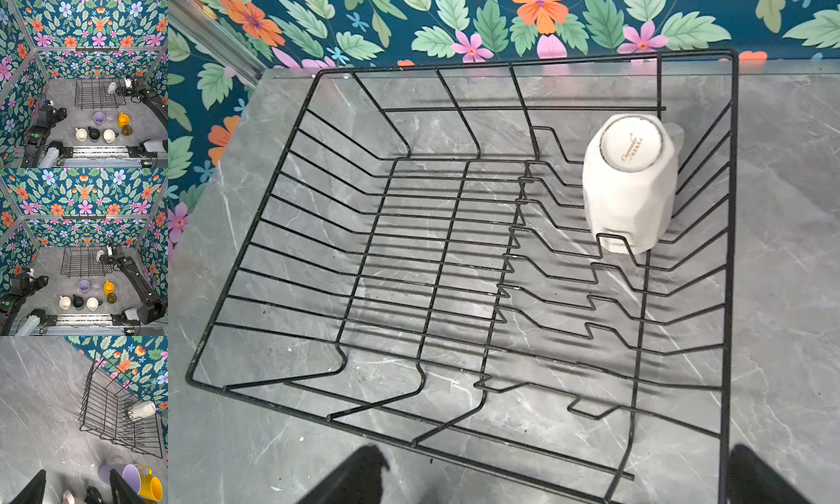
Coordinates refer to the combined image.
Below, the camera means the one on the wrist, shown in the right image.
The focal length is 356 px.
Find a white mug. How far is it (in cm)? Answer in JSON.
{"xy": [631, 183], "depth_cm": 25.7}
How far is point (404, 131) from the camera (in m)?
0.517
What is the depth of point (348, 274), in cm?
45.2
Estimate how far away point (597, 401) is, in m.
0.344
